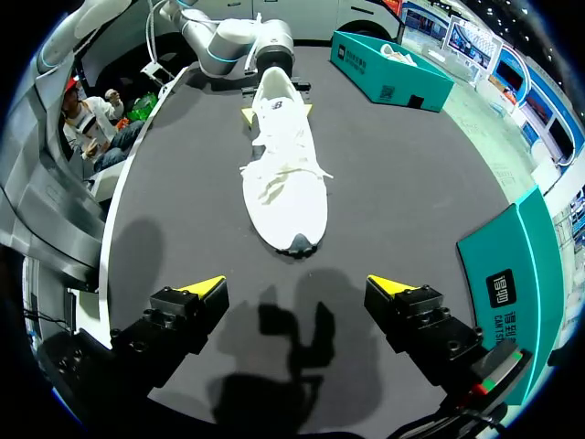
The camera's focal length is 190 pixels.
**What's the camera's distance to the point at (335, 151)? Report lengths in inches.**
13.1 inches

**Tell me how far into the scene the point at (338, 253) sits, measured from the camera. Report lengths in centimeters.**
24.5 centimeters

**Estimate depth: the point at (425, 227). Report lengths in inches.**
10.4 inches

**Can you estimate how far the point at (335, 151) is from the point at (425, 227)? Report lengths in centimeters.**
20.6 centimeters

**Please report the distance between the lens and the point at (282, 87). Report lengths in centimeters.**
26.6 centimeters

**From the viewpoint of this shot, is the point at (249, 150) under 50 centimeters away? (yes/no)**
yes

